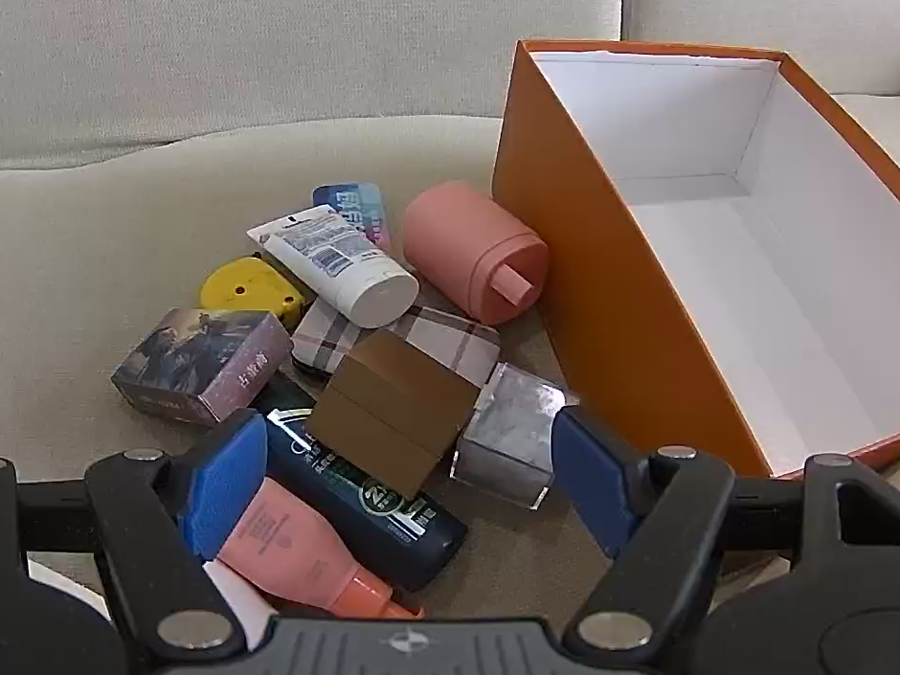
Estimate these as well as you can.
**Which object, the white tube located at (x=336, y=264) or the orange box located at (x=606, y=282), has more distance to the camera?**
white tube

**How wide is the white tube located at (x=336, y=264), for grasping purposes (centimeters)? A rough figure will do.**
4

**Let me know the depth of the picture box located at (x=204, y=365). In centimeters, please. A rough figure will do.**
31

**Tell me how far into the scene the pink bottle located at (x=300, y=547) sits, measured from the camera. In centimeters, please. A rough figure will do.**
28

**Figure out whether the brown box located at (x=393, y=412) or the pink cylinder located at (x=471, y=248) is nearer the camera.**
brown box

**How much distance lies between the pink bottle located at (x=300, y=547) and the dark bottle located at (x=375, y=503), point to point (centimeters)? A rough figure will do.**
4

